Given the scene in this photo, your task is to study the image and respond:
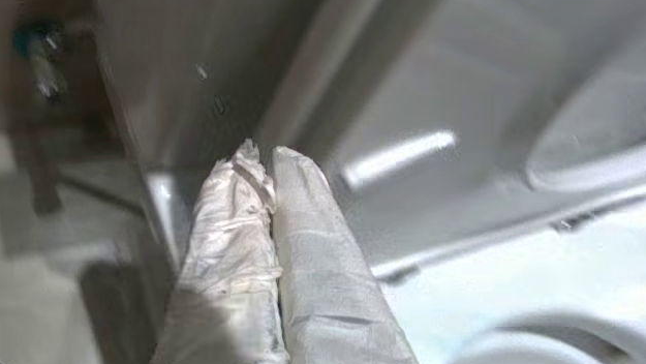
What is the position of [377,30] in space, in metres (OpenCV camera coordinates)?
(0.016, -0.047, 0.217)

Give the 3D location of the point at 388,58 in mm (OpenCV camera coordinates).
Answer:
(19, -39, 221)

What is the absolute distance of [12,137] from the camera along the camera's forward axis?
0.837 m

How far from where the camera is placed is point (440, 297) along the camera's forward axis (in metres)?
0.460

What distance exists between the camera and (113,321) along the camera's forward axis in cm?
79.2

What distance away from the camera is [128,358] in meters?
0.783

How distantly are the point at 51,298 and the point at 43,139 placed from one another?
0.726 feet

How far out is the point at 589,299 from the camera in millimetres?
508

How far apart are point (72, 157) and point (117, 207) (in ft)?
0.305

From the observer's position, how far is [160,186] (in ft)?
1.240

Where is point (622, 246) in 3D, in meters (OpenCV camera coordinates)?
(0.213, 0.048, 0.532)

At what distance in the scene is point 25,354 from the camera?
2.409 ft

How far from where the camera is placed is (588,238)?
523 mm

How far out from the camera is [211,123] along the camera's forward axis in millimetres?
319
